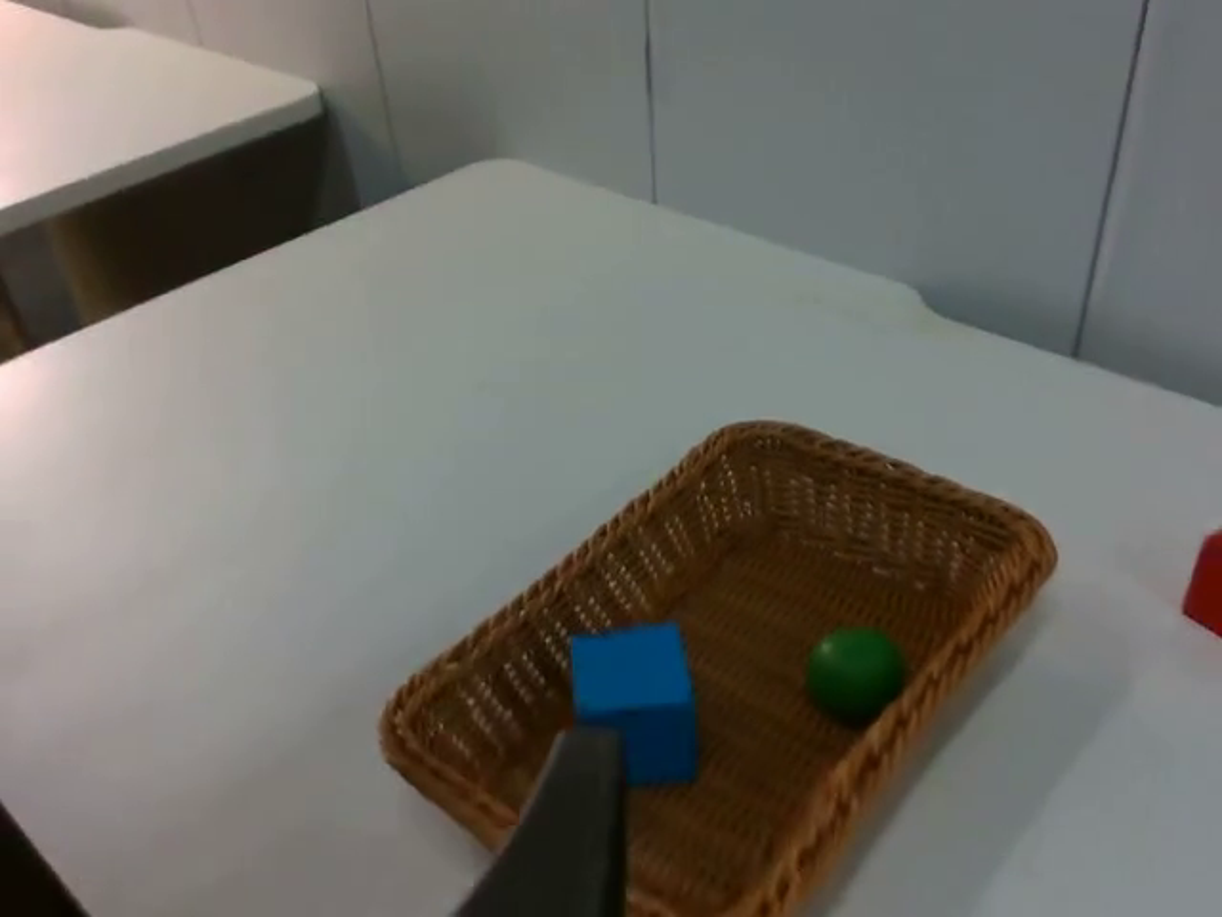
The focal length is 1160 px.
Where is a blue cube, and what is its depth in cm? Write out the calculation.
Location: (631, 673)
Edges: (624, 628), (644, 784)
Size in the image = √((644 - 624)² + (784 - 628)²) = 157 px
Actual size ≈ 6.8 cm
Depth = focal length × actual size / size in the image = 1160 × 6.8 / 157 = 50.2 cm
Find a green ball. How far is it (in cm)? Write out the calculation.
Location: (854, 669)
Edges: (820, 707), (888, 638)
Size in the image = √((888 - 820)² + (707 - 638)²) = 97 px
Actual size ≈ 4.4 cm
Depth = focal length × actual size / size in the image = 1160 × 4.4 / 97 = 52.6 cm
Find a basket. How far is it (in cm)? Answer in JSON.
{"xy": [787, 533], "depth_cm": 65.0}
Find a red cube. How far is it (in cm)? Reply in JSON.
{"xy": [1203, 602], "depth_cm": 58.5}
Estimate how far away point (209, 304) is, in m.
0.950
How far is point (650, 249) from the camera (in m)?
0.991
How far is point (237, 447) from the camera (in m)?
0.781
